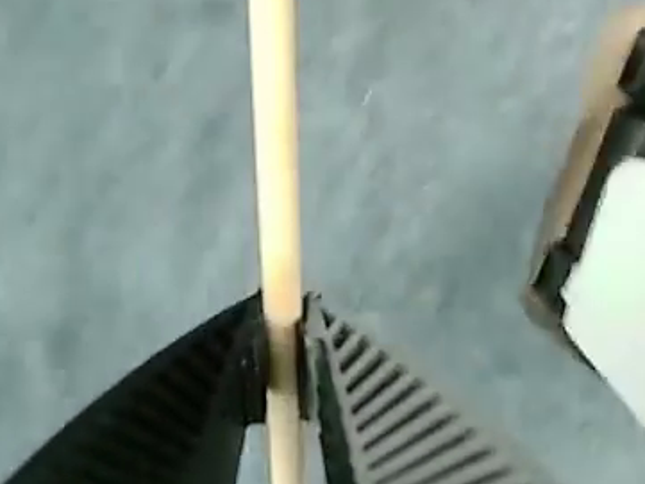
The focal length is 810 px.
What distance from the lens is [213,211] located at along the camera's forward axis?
7.10 inches

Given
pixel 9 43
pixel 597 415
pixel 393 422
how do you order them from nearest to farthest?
pixel 393 422
pixel 9 43
pixel 597 415

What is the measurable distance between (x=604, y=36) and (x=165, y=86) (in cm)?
9.4

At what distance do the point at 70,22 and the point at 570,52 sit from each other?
4.10 inches

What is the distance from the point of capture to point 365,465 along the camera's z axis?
0.312 feet

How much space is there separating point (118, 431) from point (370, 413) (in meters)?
0.031

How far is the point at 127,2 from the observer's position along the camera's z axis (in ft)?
0.496

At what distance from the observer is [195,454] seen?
99 mm

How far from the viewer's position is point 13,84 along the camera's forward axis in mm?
157

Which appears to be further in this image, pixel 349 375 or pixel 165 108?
pixel 165 108

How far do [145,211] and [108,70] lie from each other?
0.109ft

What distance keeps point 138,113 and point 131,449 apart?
86 mm

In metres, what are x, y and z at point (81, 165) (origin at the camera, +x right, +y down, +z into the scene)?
(-0.050, -0.016, 0.168)

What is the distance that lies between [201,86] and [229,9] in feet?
0.055

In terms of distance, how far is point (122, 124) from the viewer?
165mm

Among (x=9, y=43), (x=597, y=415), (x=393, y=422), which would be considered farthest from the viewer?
(x=597, y=415)

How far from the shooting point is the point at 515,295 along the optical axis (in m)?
0.208

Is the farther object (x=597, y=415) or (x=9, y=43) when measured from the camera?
(x=597, y=415)

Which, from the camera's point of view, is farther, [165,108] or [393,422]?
[165,108]

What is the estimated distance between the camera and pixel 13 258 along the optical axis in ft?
0.578

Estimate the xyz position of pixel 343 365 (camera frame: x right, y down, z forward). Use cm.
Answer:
(0.3, 1.7, 11.4)

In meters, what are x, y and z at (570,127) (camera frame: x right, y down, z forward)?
(0.057, -0.026, 0.186)

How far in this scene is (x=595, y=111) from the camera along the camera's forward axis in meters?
0.184
